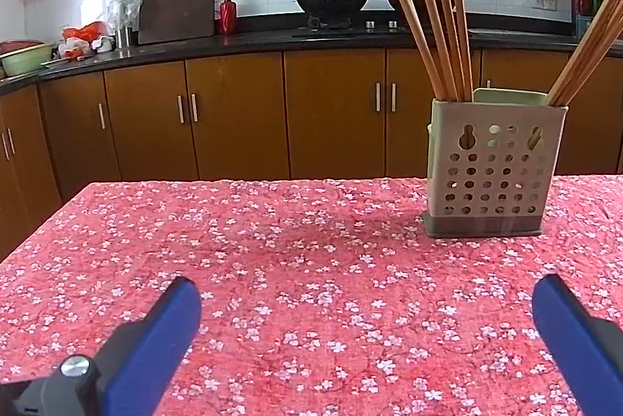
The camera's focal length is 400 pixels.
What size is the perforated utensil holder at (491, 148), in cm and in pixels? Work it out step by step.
Real size ≈ 15.7 cm
Edge pixels: (489, 236), (500, 90)
Size in pixels = √((500 - 489)² + (236 - 90)²) = 146 px
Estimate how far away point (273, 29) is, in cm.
192.3
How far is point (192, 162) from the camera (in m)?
1.541
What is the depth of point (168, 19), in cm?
177.1
